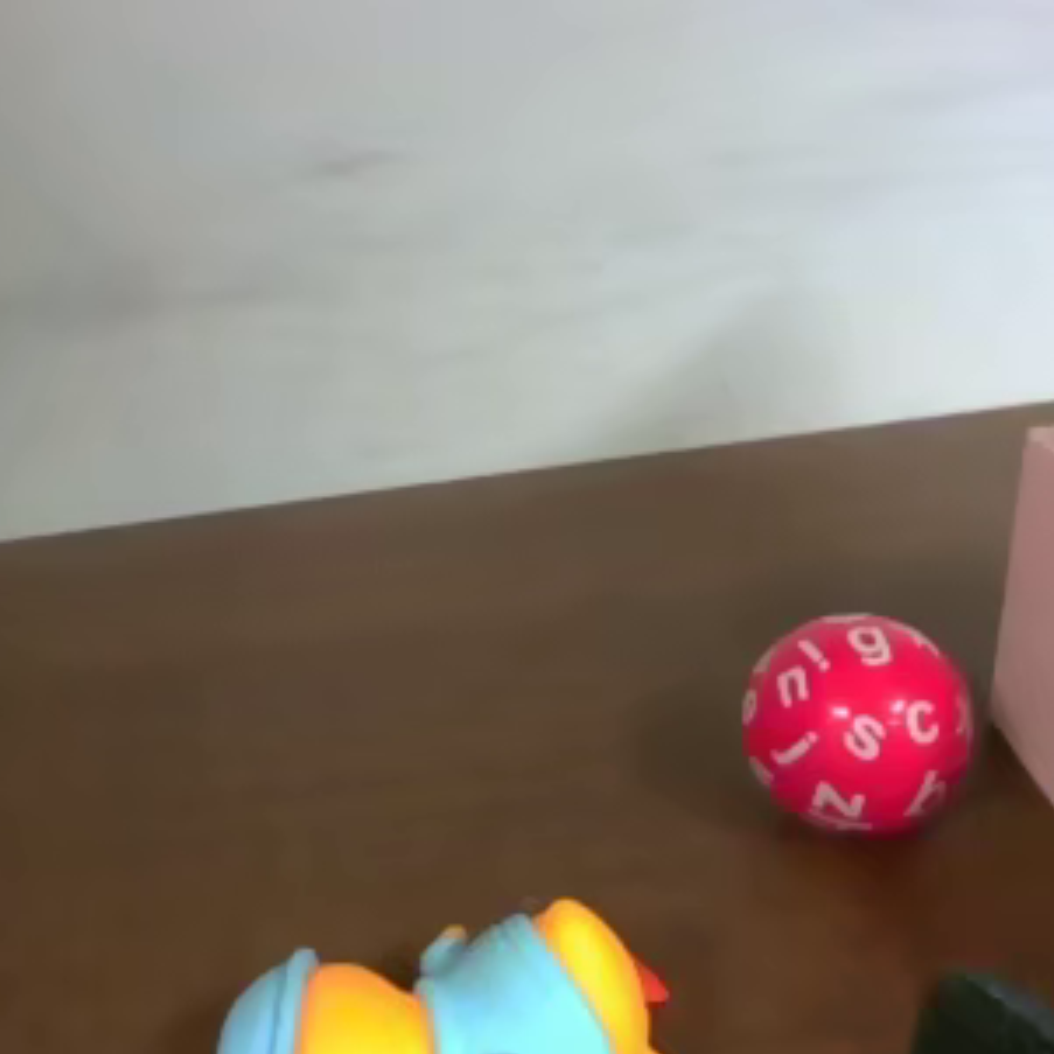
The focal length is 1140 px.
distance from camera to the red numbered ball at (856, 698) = 31.9 centimetres
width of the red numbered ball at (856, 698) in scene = 6.2 centimetres
